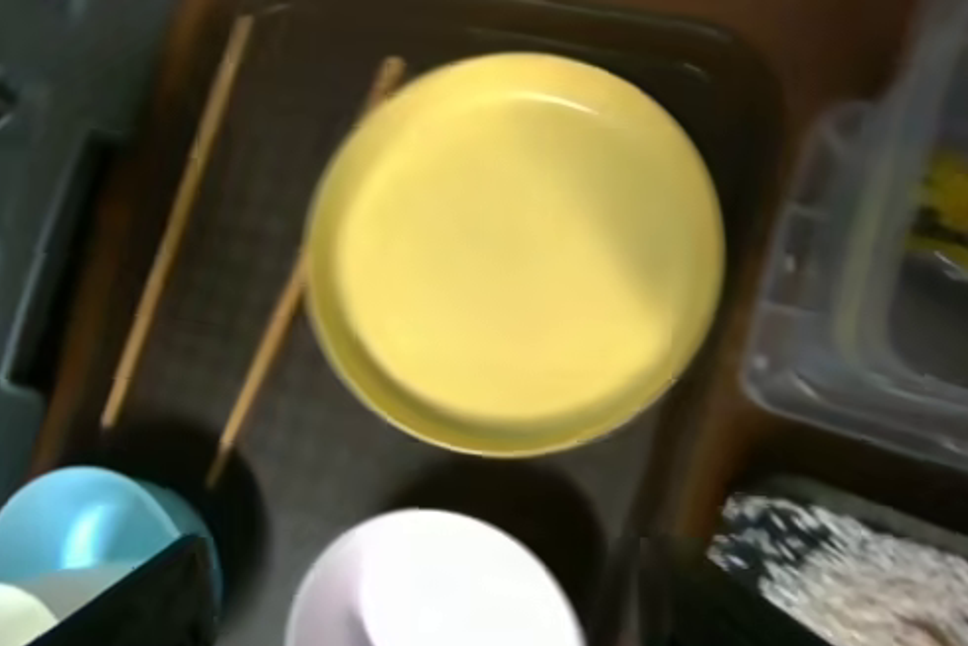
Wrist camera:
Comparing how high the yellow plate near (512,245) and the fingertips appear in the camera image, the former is higher.
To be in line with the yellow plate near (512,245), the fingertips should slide 0.046 m to the right.
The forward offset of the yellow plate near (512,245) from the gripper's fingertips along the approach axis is 0.228 m.
